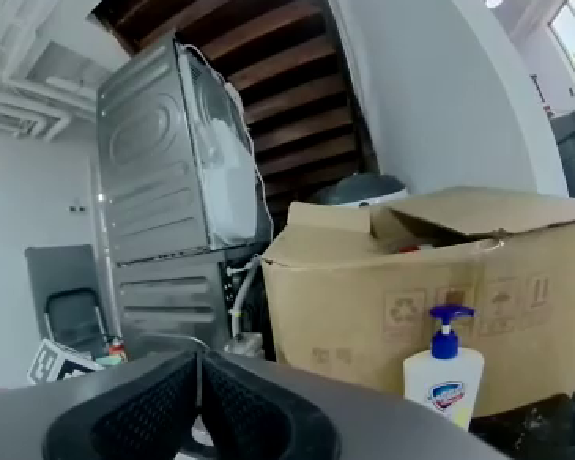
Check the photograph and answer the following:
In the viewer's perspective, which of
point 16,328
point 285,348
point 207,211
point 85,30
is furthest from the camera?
point 16,328

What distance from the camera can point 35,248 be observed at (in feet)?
3.678

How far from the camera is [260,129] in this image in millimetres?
1925

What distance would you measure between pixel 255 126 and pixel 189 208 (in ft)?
4.609

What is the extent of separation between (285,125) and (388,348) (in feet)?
6.222

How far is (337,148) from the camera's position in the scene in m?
2.054

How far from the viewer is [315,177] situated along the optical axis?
7.586ft

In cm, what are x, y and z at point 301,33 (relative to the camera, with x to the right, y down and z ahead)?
(17.0, -124.7, 132.5)

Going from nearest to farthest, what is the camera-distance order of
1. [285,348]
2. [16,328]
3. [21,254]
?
[285,348] < [16,328] < [21,254]

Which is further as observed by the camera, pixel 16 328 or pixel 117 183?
pixel 16 328

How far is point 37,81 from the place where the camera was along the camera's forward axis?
986mm

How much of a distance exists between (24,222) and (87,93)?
1.210 m

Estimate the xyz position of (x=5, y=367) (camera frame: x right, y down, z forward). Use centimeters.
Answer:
(-193.7, 107.2, 78.0)

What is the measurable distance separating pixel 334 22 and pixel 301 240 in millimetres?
1477

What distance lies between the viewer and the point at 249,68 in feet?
4.800

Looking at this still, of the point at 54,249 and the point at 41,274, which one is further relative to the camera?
the point at 54,249

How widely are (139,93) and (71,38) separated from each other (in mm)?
992

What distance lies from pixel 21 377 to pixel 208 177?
2132 mm

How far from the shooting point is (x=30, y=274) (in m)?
1.052

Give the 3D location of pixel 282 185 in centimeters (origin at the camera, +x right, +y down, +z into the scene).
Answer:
(-3.7, -44.2, 237.1)

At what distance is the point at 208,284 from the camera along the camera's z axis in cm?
64.7

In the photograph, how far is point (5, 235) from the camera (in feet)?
3.260

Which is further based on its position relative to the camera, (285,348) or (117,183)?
(117,183)
